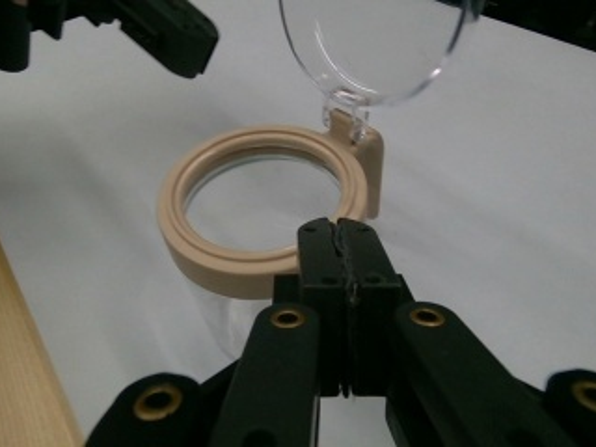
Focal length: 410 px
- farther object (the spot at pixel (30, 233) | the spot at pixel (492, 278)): the spot at pixel (30, 233)
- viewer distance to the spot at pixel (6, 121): 35 cm
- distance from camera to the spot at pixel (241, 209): 28 cm
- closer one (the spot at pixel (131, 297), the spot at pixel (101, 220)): the spot at pixel (131, 297)
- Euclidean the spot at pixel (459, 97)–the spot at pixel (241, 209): 21 cm
